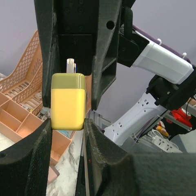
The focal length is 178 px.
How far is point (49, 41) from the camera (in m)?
0.168
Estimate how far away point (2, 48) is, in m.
0.788
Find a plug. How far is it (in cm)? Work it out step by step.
Position in the image: (67, 102)
Edge pixels: (51, 94), (85, 94)
Apparent size = 85 - 51 = 34 px
True size ≈ 2.6 cm
Distance from the camera = focal length * true size / apparent size = 178 * 2.6 / 34 = 13.6 cm
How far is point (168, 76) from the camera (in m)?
0.406
